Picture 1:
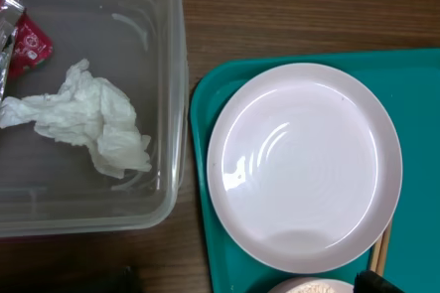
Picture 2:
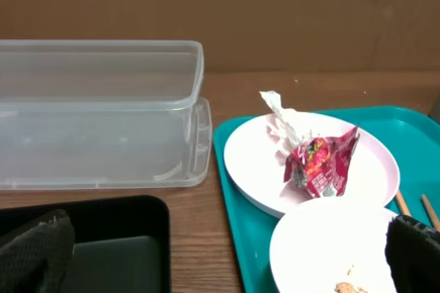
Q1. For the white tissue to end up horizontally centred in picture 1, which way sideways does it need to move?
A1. right

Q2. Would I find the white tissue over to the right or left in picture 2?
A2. right

